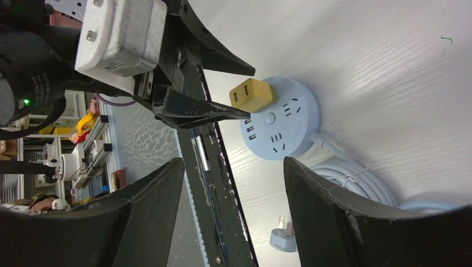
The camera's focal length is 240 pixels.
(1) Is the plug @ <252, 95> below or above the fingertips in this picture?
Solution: Above
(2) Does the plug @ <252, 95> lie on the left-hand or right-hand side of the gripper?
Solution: Right
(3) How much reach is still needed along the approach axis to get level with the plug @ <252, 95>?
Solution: 124 mm
